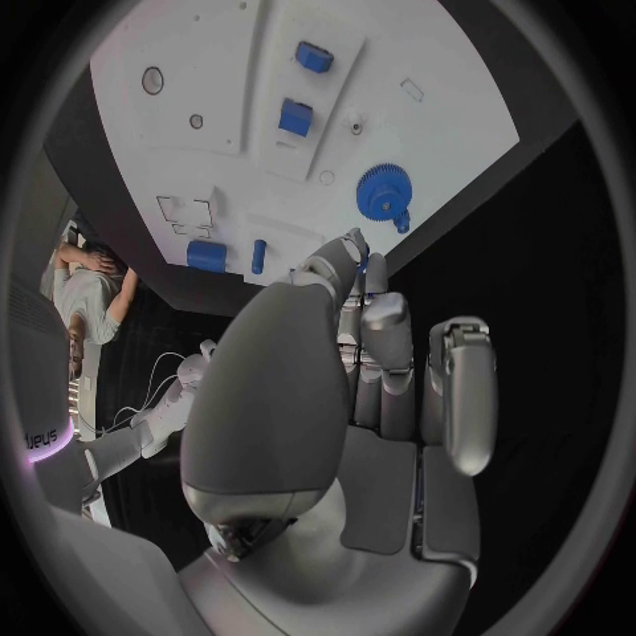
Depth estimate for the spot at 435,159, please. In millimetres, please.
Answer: 125mm or so.
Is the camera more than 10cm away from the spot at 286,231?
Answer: Yes
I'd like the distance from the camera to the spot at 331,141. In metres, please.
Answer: Approximately 0.127m.
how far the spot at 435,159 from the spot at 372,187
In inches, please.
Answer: Around 2.7in, point to point.
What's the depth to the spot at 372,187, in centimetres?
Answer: 15.3cm or so.
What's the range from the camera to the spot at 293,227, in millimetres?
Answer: Somewhere near 217mm.
